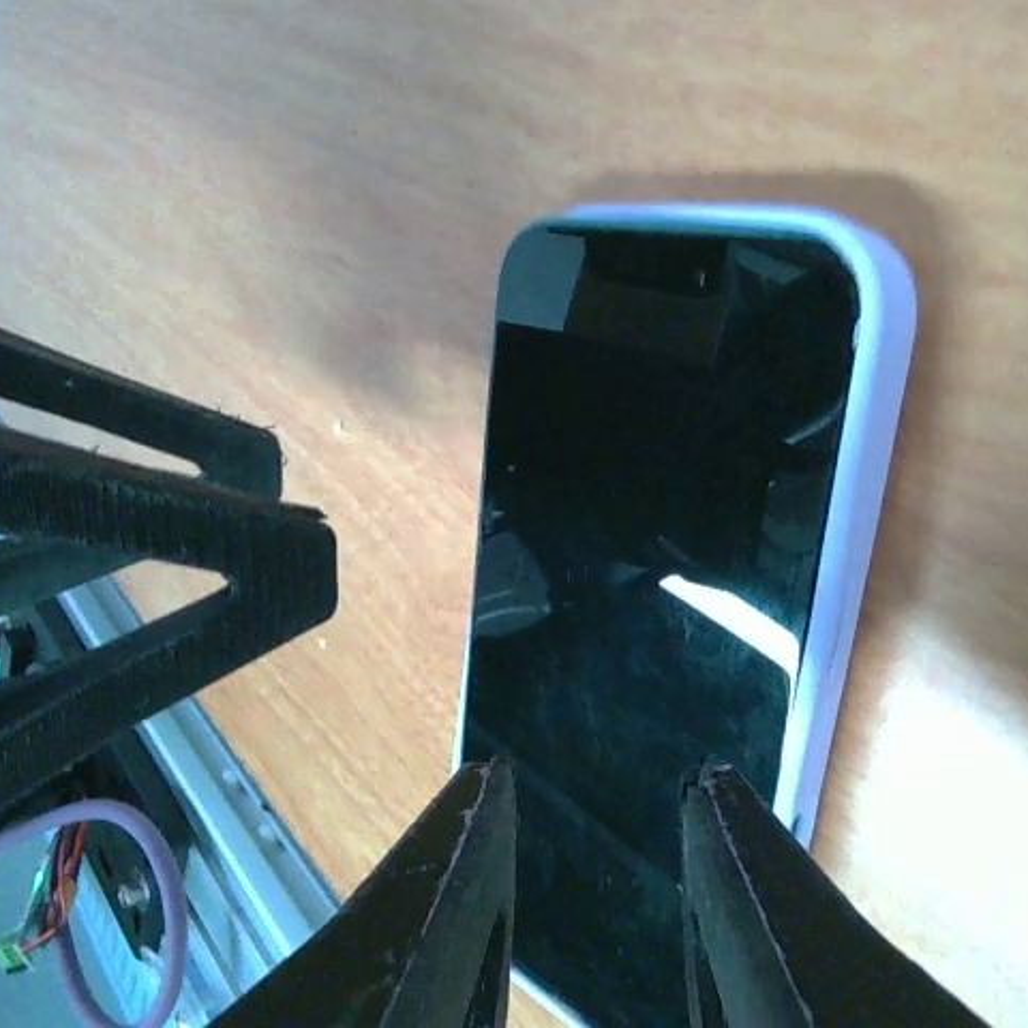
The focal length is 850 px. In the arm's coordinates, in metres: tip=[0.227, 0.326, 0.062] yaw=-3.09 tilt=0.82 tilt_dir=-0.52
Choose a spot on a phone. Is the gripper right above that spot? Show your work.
Phone: pixel (699, 358)
Where the gripper would land: (782, 726)
Error right in the image ≈ -0.013 m
Error up in the image ≈ 0.056 m
Image right, in the arm's axes = (cos(yaw), sin(yaw)) = (cos(-3.09), sin(-3.09)) = (-0.999, -0.052)
Image up, in the arm's axes = (-sin(yaw), cos(yaw)) = (0.052, -0.999)
Move = error right × image right + error up × image up = -0.013 × (-0.999, -0.052) + 0.056 × (0.052, -0.999) = (0.016, -0.055) m
Target = tip + move = (0.227, 0.326) + (0.016, -0.055) = (0.243, 0.271) m
Length of the move = √(0.016² + (-0.055)²) = 0.057 m
Lined up (within 0.02 m)? 0.057 ≥ 0.02, so no
